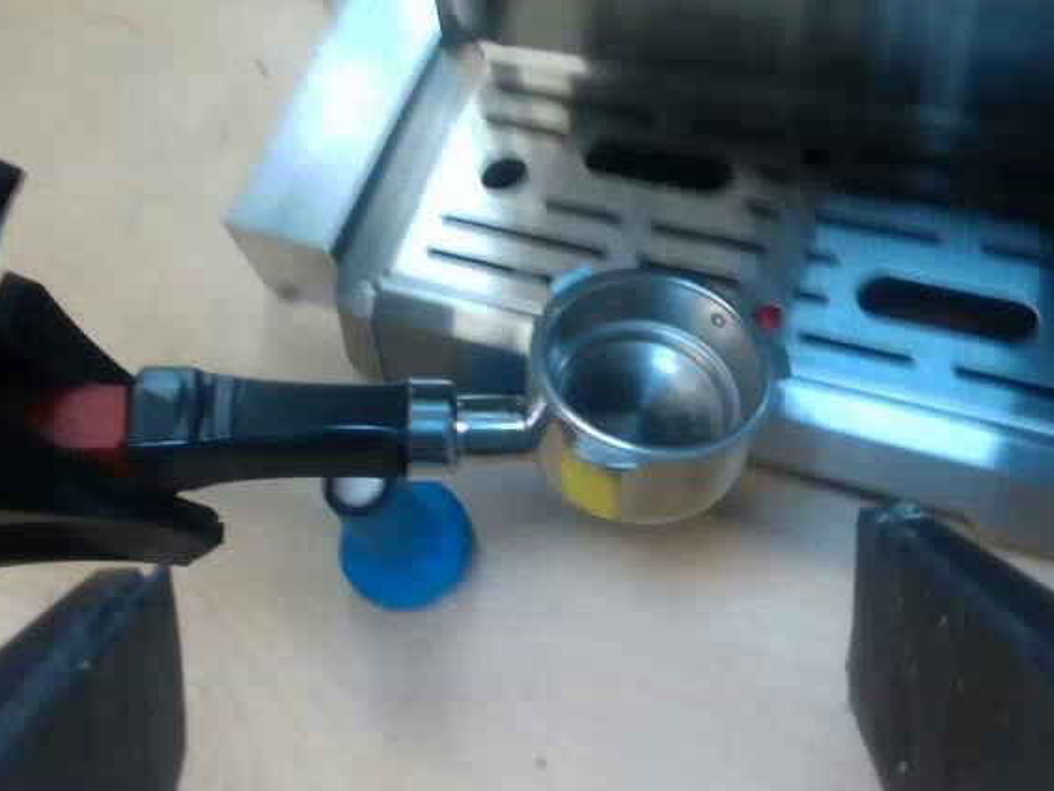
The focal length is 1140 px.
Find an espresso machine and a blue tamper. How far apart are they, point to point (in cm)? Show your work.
Espresso machine: at (793, 105), depth ≈ 42.1 cm
Blue tamper: at (407, 538), depth ≈ 39.5 cm
Offset in the image plane ≈ 20.9 cm
Depth offset = 42.1 − 39.5 = 2.6 cm
Total distance = √(offset in the image plane² + depth offset²) = √(20.9² + 2.6²) = 21.1 cm
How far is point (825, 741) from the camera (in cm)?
37.1
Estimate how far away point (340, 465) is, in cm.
30.7
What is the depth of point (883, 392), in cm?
36.2
